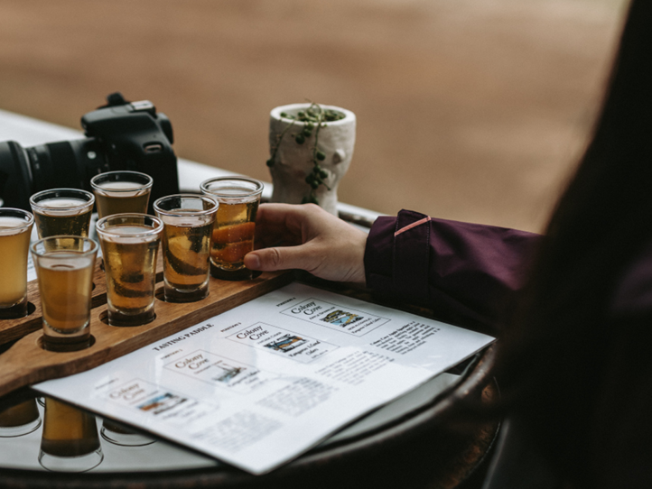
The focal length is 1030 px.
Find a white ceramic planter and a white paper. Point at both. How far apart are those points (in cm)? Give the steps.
White ceramic planter: at (303, 157), depth ≈ 88.9 cm
White paper: at (270, 375), depth ≈ 66.1 cm
Gap across the image ≈ 16.6 cm
Depth gap = 88.9 − 66.1 = 22.8 cm
Straight-line distance = √(gap across the image² + depth gap²) = √(16.6² + 22.8²) = 28.2 cm
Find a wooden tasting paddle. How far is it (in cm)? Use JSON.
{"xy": [65, 364], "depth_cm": 65.7}
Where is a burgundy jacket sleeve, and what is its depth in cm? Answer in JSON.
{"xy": [448, 266], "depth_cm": 76.4}
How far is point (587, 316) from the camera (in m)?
0.495
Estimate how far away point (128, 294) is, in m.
0.712
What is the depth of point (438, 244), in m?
0.779
